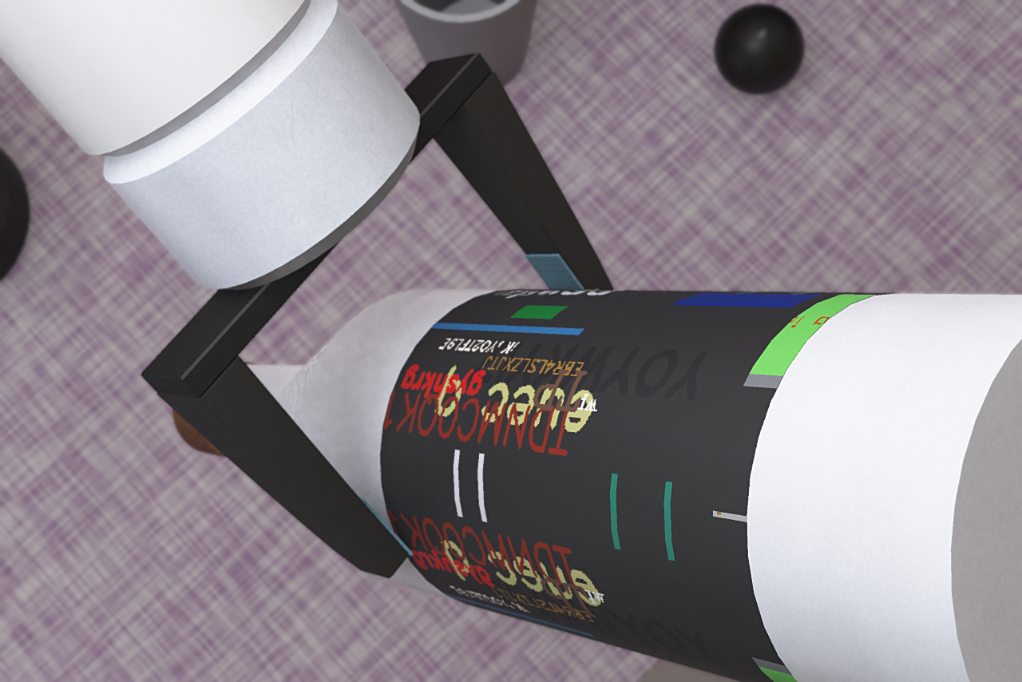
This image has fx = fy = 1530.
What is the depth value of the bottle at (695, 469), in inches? ~10.4 inches
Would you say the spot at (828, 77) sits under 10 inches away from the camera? No
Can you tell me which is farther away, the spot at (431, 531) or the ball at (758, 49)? The ball at (758, 49)
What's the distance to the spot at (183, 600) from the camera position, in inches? ~25.6 inches
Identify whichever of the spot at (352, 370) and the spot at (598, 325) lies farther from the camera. The spot at (352, 370)
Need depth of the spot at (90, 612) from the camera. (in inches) ~25.6 inches
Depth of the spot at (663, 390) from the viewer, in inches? ~10.9 inches
